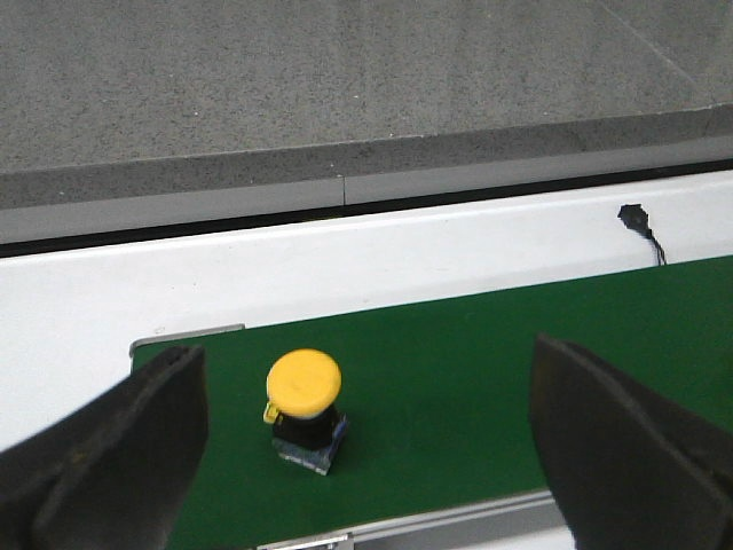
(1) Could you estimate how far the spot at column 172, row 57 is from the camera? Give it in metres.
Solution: roughly 0.630 m
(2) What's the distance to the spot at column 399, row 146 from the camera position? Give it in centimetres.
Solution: roughly 52.9 cm
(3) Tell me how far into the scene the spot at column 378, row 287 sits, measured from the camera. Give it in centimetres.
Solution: roughly 51.9 cm
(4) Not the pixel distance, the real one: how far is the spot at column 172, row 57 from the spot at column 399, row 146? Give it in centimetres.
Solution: roughly 29.1 cm
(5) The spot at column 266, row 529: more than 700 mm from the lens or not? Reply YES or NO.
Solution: NO
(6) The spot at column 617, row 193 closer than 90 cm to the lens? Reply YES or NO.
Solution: YES
